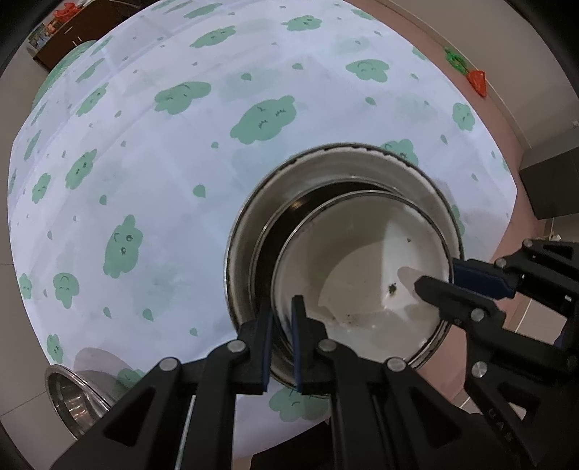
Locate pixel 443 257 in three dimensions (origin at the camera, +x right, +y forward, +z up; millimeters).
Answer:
(95, 107, -6)

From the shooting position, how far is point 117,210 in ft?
0.582

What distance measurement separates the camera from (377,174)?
128mm

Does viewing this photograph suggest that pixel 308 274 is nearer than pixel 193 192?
Yes

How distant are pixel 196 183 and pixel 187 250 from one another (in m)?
0.060

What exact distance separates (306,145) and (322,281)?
122 millimetres

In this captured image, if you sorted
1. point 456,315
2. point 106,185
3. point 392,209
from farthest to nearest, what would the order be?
point 106,185, point 392,209, point 456,315

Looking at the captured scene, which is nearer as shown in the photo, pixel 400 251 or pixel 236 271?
pixel 236 271

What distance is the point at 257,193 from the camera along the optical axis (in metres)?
0.118

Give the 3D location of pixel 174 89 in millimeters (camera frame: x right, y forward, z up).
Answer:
(-125, 183, 182)

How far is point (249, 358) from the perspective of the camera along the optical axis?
0.075 m

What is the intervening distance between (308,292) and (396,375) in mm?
94

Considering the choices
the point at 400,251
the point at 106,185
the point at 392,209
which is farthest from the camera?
the point at 106,185

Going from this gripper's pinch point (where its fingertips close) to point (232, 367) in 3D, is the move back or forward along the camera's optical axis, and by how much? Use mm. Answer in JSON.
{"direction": "back", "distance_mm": 61}

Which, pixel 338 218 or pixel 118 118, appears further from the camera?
pixel 118 118

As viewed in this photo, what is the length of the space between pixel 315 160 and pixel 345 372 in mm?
109

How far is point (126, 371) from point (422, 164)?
0.394 metres

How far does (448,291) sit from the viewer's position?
9.0cm

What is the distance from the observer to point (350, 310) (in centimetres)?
15.4

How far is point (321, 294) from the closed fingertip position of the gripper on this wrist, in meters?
0.036

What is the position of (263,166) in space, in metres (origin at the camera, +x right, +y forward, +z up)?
(-0.017, 0.185, 0.071)

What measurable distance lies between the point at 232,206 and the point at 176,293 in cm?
9.2

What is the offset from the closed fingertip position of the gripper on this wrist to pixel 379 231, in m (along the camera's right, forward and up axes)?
(0.064, 0.008, 0.046)

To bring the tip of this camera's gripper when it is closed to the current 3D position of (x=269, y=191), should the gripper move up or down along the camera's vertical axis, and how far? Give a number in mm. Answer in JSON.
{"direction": "up", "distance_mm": 66}

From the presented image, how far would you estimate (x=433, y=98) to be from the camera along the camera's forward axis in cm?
19.3

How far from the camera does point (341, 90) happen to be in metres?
0.190

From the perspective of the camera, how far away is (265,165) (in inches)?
7.27
